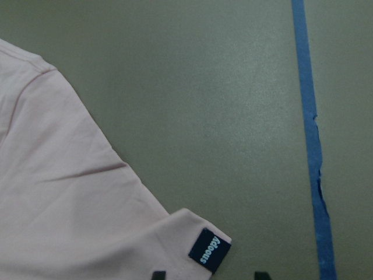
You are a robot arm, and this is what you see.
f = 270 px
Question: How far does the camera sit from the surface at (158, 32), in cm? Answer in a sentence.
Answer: The distance between the lens and the surface at (158, 32) is 23.3 cm.

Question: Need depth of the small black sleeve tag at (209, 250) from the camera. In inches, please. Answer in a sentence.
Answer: The small black sleeve tag at (209, 250) is at a depth of 6.8 in.

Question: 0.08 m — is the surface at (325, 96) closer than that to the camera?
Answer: no

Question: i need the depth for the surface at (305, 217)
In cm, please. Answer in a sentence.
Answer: The distance from the camera to the surface at (305, 217) is 17.5 cm.

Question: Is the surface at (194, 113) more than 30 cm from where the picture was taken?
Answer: no

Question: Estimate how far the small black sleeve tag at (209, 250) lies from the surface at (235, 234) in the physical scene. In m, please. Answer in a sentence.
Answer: The surface at (235, 234) and the small black sleeve tag at (209, 250) sit about 0.020 m from each other.

